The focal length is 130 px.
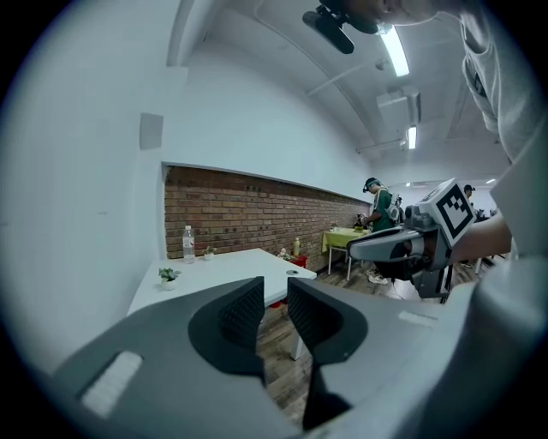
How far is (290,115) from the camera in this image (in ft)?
4.630

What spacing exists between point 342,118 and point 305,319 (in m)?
3.543

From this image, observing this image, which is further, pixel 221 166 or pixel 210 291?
pixel 221 166

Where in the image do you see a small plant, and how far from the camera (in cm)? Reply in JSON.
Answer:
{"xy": [169, 276], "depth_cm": 38.6}

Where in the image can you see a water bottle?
(187, 243)

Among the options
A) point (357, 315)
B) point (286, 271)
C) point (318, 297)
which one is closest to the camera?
point (357, 315)

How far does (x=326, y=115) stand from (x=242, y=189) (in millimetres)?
2291

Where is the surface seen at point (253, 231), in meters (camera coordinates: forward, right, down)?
(1.282, -0.216, 0.142)

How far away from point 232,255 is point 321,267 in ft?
5.703

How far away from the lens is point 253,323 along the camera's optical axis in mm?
84

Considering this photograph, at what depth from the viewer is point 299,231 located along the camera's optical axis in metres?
1.693

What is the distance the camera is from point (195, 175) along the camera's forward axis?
36.77 inches

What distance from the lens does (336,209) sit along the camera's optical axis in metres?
2.351

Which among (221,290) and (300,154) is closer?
(221,290)

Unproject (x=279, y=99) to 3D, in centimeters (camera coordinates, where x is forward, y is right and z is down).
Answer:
(129.5, 5.2, -148.1)

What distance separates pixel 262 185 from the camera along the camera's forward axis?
1.336 metres

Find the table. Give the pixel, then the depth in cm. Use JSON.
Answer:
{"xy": [231, 270], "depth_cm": 64.8}

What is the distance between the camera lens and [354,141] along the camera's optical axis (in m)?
2.926

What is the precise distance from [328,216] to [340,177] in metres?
0.773

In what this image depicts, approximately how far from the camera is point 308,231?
182.0cm
